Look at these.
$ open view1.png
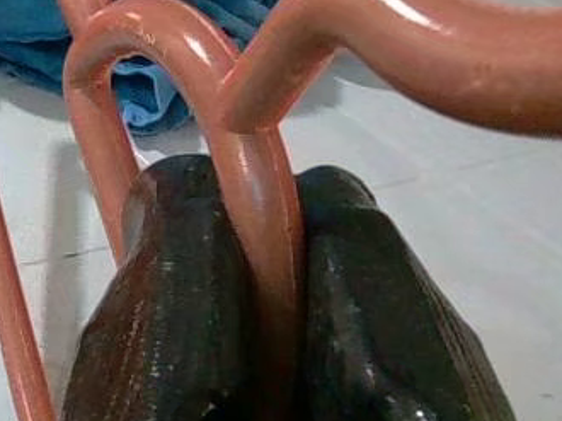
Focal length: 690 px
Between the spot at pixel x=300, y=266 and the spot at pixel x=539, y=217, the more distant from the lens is the spot at pixel x=539, y=217.
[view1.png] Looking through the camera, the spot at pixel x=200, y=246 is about 6.8 cm away.
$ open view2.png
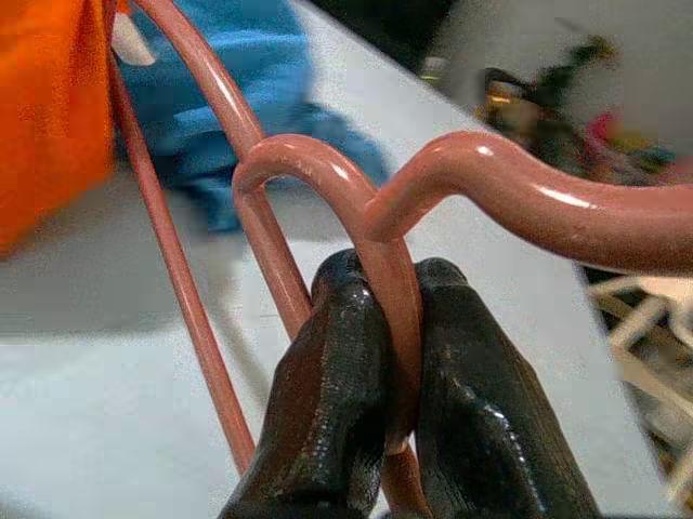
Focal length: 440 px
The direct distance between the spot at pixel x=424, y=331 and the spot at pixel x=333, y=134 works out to 24.7 cm.
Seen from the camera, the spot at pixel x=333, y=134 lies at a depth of 29.8 cm.
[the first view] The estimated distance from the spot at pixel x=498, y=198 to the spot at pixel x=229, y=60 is 23.4 cm.
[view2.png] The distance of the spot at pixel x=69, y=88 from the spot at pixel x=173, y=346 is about 10.6 cm.
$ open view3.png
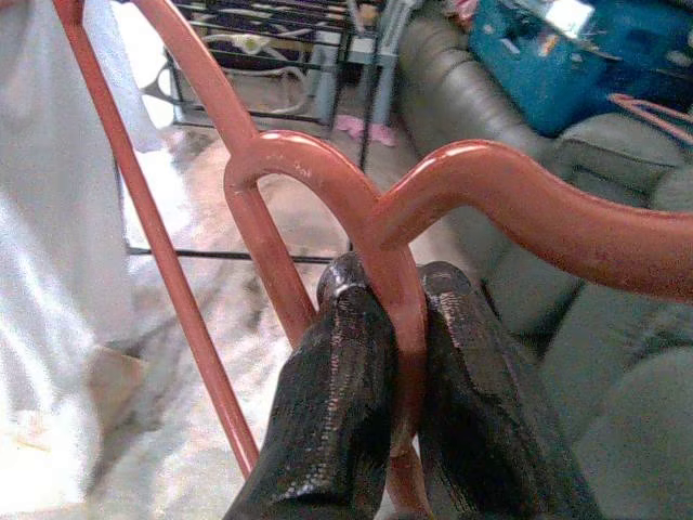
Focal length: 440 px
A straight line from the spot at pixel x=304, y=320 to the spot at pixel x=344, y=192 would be 3.6 cm long.
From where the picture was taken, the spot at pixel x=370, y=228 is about 6.8 cm away.
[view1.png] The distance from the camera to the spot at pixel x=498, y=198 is 29.0 cm.
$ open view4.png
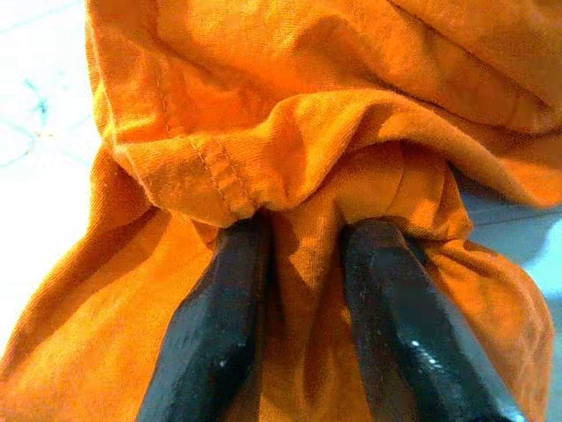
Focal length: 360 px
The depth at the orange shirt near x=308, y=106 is 8.1 cm.
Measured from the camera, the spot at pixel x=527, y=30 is 8.0 cm away.
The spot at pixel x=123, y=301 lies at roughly 9.9 cm from the camera.
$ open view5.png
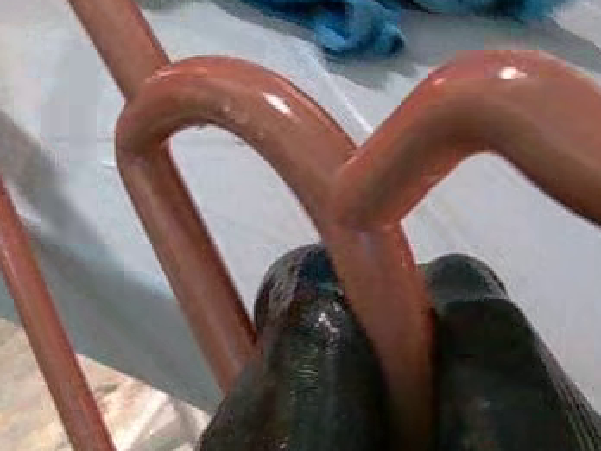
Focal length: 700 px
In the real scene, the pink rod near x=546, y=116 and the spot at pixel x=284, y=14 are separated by 25.6 cm, point to point.
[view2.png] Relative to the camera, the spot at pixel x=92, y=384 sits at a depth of 15.6 cm.
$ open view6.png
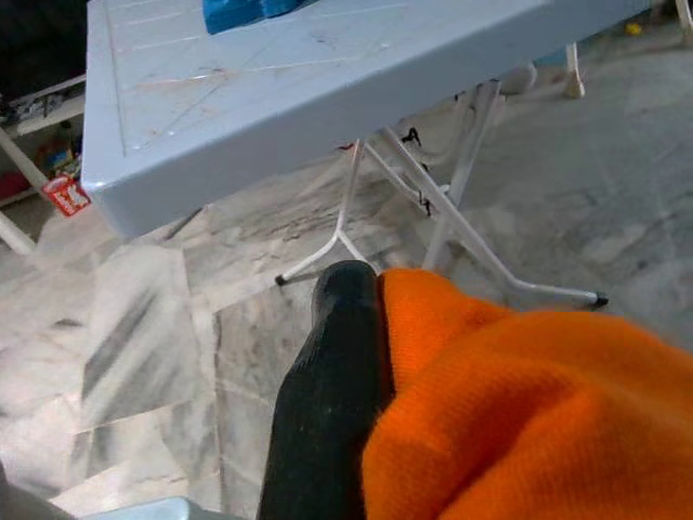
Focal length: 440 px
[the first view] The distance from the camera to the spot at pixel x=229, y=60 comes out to 7.6 cm.
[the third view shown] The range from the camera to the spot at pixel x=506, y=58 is 104.5 cm.
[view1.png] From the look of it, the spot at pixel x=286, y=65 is 6.5 cm from the camera.
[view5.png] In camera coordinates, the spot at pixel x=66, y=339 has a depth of 17.7 cm.
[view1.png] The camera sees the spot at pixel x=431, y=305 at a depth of 6.7 cm.
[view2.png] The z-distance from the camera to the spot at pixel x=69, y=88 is 16.0 cm.
